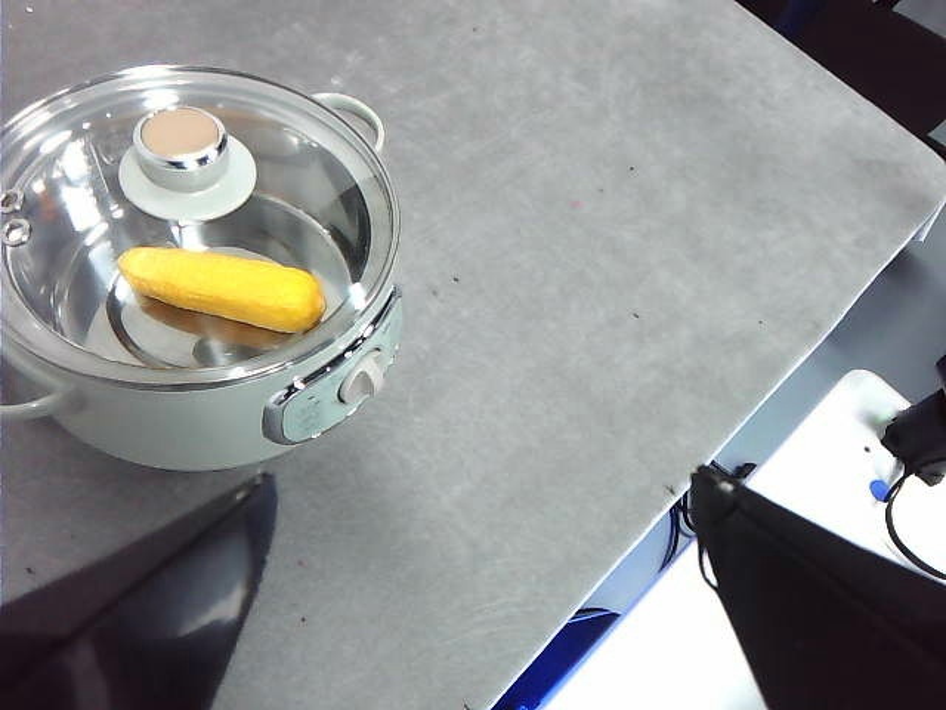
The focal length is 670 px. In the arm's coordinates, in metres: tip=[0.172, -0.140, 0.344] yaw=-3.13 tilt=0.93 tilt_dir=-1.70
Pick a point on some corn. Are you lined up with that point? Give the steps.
Corn: pixel (223, 286)
Where the gripper would land, going straight down: (384, 688)
Offset right in the picture ≈ -0.123 m
Offset up in the picture ≈ 0.213 m
Picture right, in the arm's axes = (cos(yaw), sin(yaw)) = (cos(-3.13), sin(-3.13)) = (-1.000, -0.012)
Picture up, in the arm's axes = (-sin(yaw), cos(yaw)) = (0.012, -1.000)
Move = offset right * picture right + offset up * picture up = -0.123 * (-1.000, -0.012) + 0.213 * (0.012, -1.000) = (0.126, -0.212) m
Target = tip + move = (0.172, -0.140) + (0.126, -0.212) = (0.298, -0.352) m
Length of the move = sqrt(0.126^2 + (-0.212)^2) = 0.247 m
Lined up (within 0.02 m)? 0.247 >= 0.02, so no
